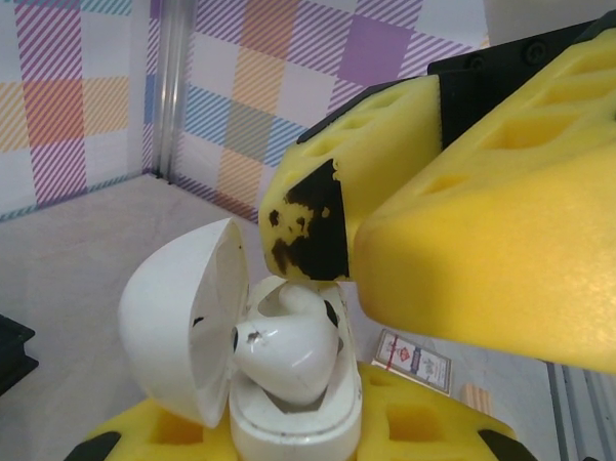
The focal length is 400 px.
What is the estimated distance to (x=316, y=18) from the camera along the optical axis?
1.952 ft

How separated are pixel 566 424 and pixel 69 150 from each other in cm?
75.6

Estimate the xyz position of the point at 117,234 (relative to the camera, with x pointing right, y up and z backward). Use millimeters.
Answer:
(-267, -5, -553)

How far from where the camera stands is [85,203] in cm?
59.8

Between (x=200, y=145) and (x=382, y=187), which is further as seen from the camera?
(x=200, y=145)

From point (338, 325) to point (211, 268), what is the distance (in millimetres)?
24

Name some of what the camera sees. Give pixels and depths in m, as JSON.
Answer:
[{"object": "case", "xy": [300, 419], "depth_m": 0.053}, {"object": "lid", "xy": [178, 317], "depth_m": 0.053}]

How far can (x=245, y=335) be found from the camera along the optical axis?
0.183 ft

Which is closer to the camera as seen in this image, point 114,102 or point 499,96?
point 499,96

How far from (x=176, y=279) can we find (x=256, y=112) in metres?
0.666

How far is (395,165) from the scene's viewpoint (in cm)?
9.1

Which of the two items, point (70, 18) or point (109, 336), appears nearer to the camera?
point (109, 336)

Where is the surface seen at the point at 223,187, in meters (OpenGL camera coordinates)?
(-0.162, 0.082, -0.771)

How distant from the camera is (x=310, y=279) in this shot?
8.0 centimetres

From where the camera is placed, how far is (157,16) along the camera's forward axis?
652 millimetres

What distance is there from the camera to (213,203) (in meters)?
0.791

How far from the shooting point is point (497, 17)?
12.2 centimetres

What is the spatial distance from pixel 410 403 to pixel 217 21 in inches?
28.19
